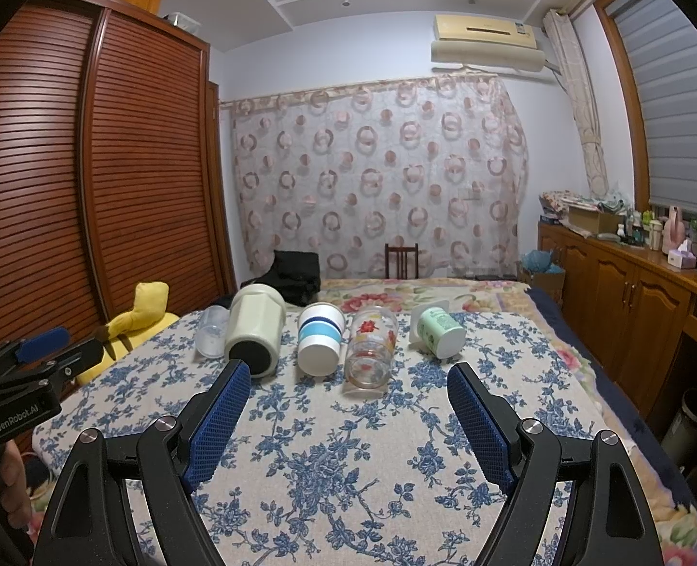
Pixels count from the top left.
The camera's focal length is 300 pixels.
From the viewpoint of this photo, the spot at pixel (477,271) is 81.0 in away.
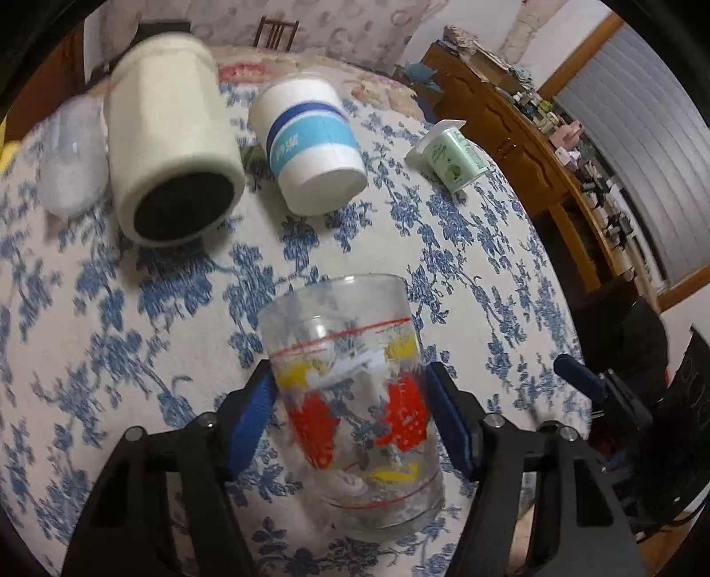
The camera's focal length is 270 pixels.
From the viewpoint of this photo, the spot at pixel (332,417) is 3.4 in away.
